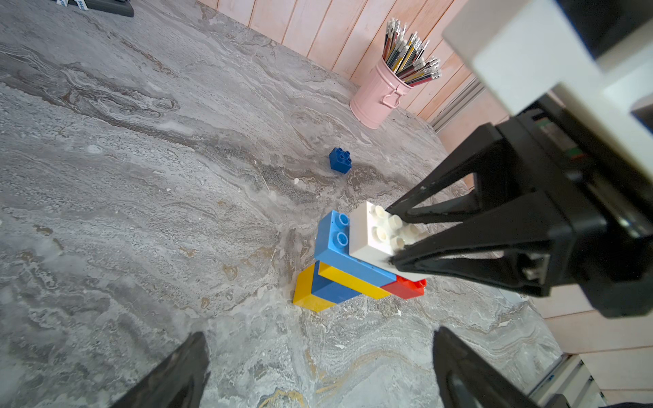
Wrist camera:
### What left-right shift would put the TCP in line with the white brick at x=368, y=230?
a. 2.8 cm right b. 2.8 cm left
a

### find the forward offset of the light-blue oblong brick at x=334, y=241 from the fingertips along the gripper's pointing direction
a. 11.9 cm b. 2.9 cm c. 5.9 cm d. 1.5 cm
c

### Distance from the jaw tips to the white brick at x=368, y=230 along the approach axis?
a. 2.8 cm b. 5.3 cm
b

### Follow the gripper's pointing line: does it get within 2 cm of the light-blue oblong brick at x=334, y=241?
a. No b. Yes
b

